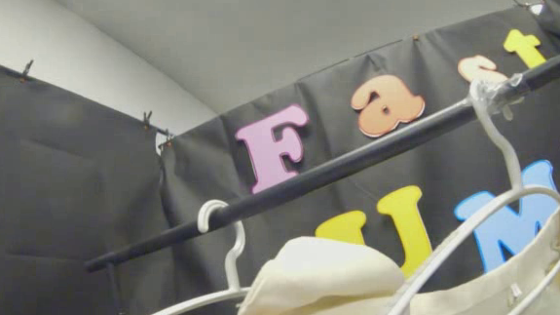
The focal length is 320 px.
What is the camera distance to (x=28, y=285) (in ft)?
1.594

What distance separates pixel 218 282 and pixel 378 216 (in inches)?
20.11

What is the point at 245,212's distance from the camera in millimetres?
268

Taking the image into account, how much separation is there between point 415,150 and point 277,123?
1.620 ft

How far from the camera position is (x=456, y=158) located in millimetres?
816

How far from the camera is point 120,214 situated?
0.886 meters

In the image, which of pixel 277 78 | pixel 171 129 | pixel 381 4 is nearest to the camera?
pixel 171 129

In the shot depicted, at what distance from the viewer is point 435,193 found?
0.793m

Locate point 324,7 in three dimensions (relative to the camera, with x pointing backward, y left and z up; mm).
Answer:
(-1959, -362, 1194)

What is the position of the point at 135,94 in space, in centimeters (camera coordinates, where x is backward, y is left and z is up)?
(-160.4, 80.4, 42.5)

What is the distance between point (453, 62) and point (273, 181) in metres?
0.818

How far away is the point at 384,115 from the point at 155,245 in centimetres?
89.2

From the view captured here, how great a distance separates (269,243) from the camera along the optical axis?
2.965ft

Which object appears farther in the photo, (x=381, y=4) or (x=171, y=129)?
(x=381, y=4)

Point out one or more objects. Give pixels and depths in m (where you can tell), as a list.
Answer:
- black rail [360, 160]: 0.238 m
- white hanger [457, 243]

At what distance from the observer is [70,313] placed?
541 mm

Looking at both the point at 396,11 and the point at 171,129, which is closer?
the point at 171,129

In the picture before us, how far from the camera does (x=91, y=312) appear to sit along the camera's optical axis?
593 mm
